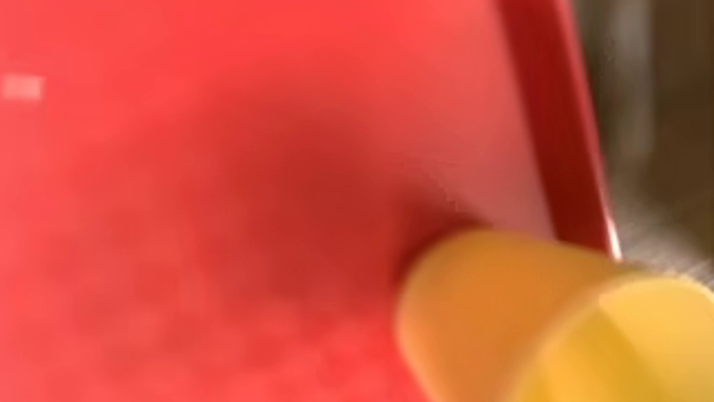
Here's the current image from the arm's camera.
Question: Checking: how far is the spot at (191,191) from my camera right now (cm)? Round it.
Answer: 20 cm

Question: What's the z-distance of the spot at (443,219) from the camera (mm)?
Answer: 231 mm

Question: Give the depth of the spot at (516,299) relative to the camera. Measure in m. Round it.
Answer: 0.17 m

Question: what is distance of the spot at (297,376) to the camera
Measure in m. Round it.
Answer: 0.23 m

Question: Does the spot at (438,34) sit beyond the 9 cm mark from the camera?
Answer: yes

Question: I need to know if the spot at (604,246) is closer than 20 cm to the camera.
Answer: no

